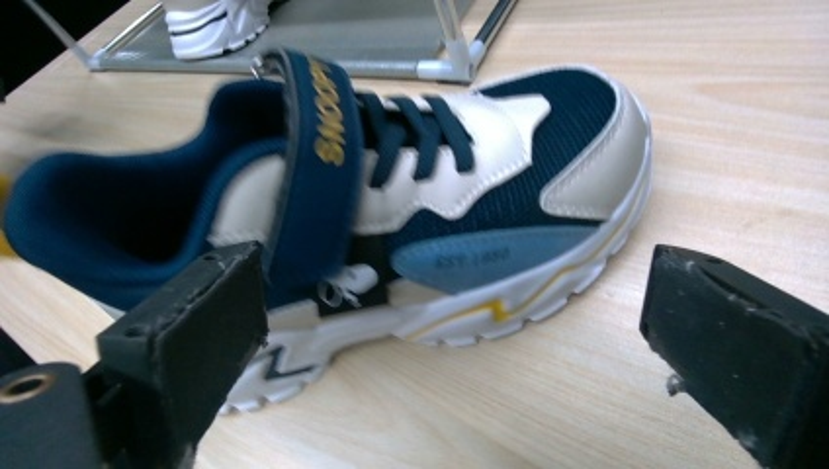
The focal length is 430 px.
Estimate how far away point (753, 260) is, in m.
0.147
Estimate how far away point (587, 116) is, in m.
0.144
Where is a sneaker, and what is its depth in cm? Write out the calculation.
Location: (438, 210)
Edges: (74, 285), (645, 120)
Size in the image = √((645 - 74)² + (285 - 120)²) = 594 px
Actual size ≈ 18.7 cm
Distance = focal length × actual size / size in the image = 430 × 18.7 / 594 = 13.5 cm
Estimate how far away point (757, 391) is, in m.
0.064
